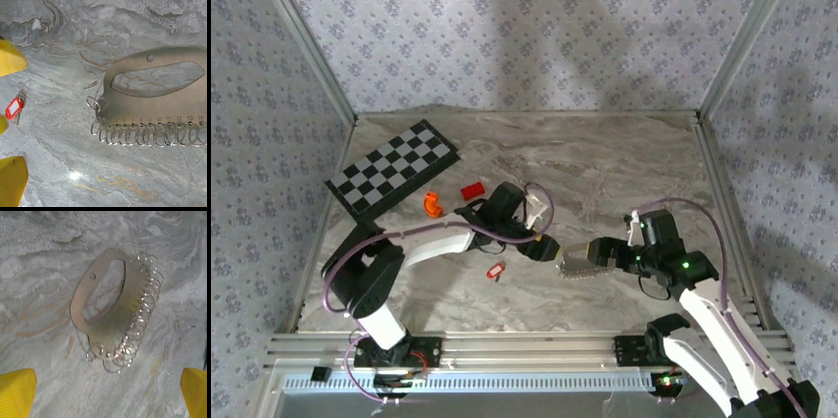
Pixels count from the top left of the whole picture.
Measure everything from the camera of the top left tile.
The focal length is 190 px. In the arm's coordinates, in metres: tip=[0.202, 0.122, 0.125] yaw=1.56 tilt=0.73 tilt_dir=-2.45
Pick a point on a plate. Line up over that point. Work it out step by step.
Plate: at (159, 105)
Spot straight below the gripper: (178, 135)
Offset right in the image ≈ -0.018 m
Offset up in the image ≈ 0.029 m
Image right, in the arm's axes = (cos(yaw), sin(yaw)) = (cos(1.56), sin(1.56)) = (0.011, 1.000)
Image up, in the arm's axes = (-sin(yaw), cos(yaw)) = (-1.000, 0.011)
Move = offset right × image right + offset up × image up = -0.018 × (0.011, 1.000) + 0.029 × (-1.000, 0.011) = (-0.029, -0.018) m
New position = tip + move = (0.202, 0.122) + (-0.029, -0.018) = (0.173, 0.104) m
Length of the move = √((-0.029)² + (-0.018)²) = 0.034 m
Already lined up (within 0.02 m)? 0.034 ≥ 0.02, so no
